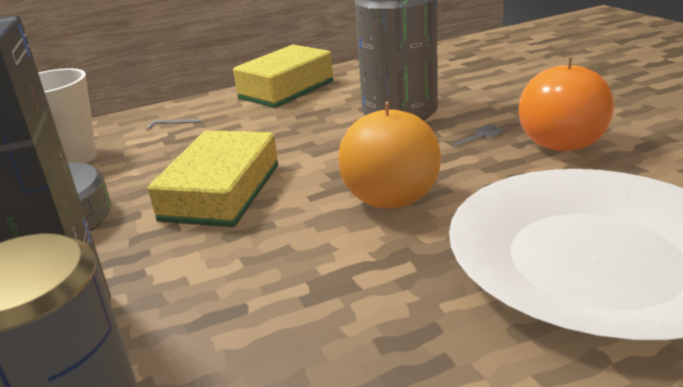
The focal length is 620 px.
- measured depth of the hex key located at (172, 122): 67 cm
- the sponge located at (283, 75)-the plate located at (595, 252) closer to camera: the plate
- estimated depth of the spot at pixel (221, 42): 99 cm
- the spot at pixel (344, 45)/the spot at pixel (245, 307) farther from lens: the spot at pixel (344, 45)
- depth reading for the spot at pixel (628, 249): 41 cm
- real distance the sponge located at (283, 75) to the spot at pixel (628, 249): 41 cm
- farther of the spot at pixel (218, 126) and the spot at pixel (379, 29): the spot at pixel (218, 126)
